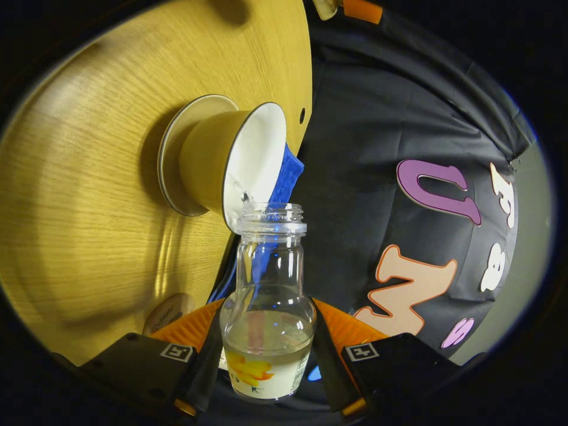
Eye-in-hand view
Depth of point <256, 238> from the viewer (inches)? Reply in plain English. Its depth is about 3.8 in.
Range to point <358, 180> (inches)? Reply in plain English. About 22.0 in.
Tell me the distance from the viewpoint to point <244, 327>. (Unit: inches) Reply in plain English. Somewhere near 3.2 in.
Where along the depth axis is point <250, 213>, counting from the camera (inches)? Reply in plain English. Around 4.0 in.
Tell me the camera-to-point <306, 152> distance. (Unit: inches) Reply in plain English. Depth: 25.3 in.
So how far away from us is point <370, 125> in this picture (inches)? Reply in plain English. 21.2 in, roughly.
